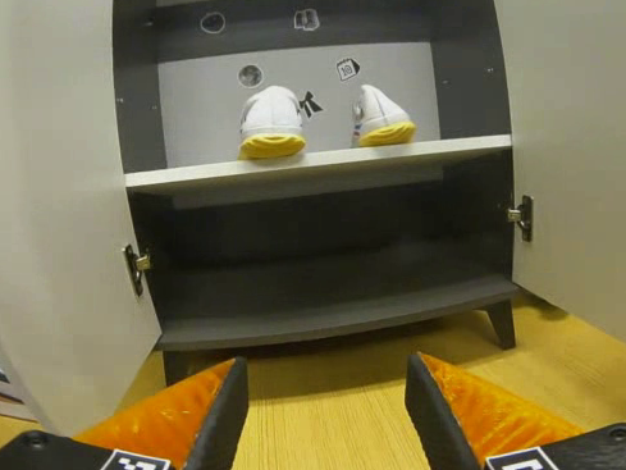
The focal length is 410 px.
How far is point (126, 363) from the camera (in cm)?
32.2
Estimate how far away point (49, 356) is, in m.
0.205
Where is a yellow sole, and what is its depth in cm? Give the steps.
Location: (263, 146)
Edges: (240, 147), (302, 147)
Apparent size = 302 - 240 = 62 px
Real size ≈ 6.2 cm
Depth = focal length · real size / apparent size = 410 · 6.2 / 62 = 41.0 cm
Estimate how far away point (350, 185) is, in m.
0.702
